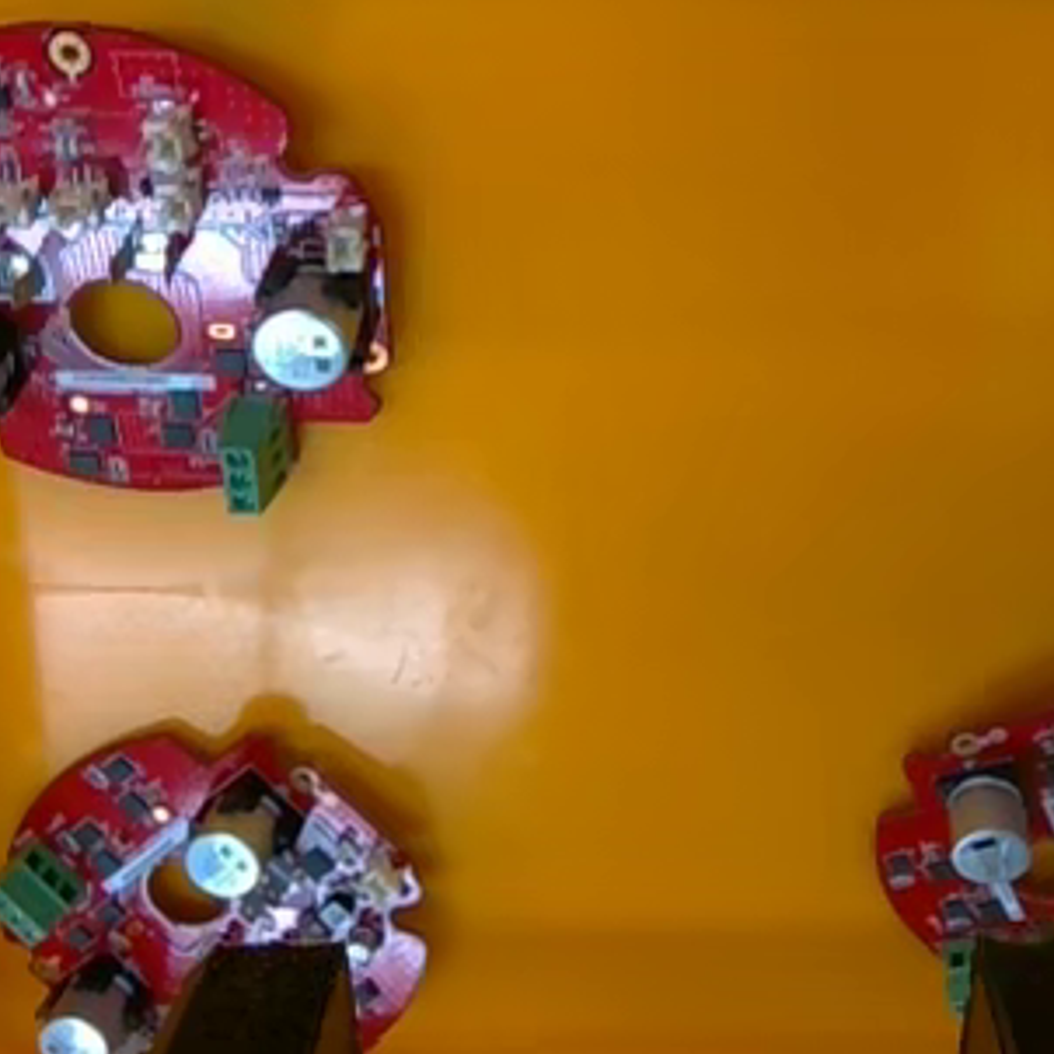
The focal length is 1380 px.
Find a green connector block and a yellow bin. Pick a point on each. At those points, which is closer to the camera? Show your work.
Green connector block: pixel (33, 895), depth ≈ 28.4 cm
Yellow bin: pixel (877, 8), depth ≈ 22.4 cm
Compare the depths: 22.4 < 28.4
Closer: yellow bin
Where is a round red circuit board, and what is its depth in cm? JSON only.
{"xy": [102, 832], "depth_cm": 28.8}
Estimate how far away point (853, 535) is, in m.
0.268
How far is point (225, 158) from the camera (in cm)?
21.9
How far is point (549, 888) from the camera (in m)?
0.305
